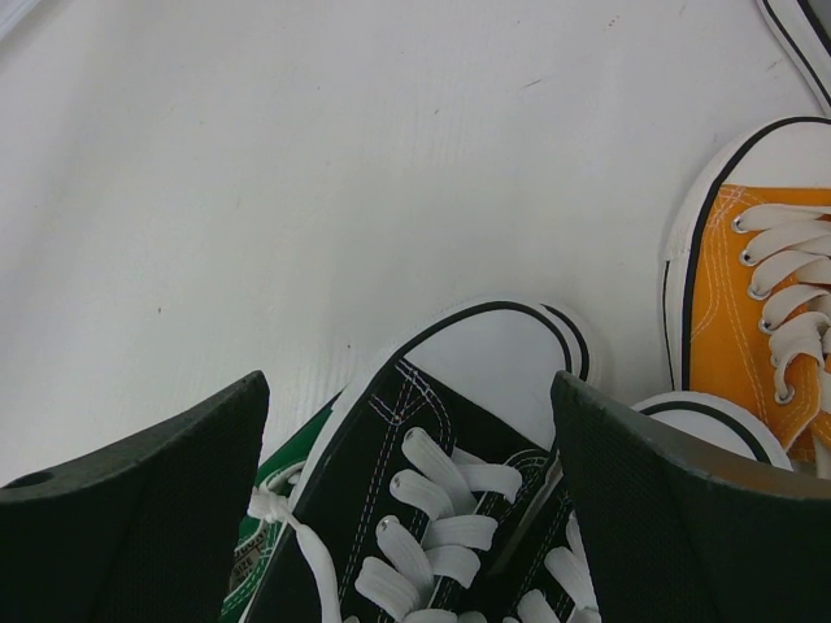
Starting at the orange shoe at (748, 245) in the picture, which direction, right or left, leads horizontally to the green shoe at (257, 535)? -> left
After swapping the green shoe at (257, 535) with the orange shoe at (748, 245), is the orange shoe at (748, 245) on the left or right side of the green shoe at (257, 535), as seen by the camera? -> left
